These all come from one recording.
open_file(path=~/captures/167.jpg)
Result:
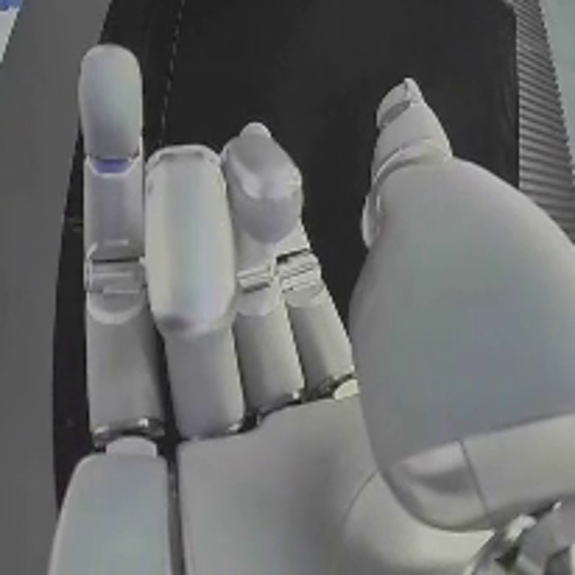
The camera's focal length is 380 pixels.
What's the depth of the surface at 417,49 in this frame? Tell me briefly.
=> Looks like 39.6 in.
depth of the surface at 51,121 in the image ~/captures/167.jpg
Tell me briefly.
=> Close to 15.1 in.
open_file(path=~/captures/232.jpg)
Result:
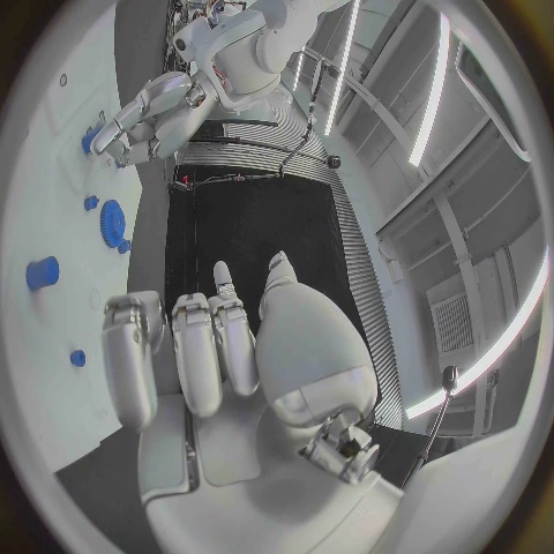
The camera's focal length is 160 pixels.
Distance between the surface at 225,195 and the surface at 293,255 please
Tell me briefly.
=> 22.1 in or so.
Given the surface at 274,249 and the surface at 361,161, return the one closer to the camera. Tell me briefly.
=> That would be the surface at 274,249.
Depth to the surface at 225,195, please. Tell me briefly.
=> 36.9 in from the camera.
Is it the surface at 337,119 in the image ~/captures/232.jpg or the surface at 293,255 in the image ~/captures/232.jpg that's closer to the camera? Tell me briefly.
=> That's the surface at 293,255 in the image ~/captures/232.jpg.
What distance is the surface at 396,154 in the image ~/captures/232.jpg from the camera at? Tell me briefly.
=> It's about 70.3 in away.
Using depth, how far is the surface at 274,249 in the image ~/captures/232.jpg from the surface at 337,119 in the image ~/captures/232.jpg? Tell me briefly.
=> Best guess: 132.6 in.
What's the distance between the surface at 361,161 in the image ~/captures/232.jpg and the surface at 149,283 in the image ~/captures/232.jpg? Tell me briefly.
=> Just about 133.1 in.
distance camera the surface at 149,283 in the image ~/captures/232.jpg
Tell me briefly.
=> About 13.2 in from the camera.
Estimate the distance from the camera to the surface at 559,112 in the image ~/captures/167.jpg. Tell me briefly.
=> 53.2 in from the camera.
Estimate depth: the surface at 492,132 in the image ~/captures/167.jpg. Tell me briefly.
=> 44.5 in from the camera.
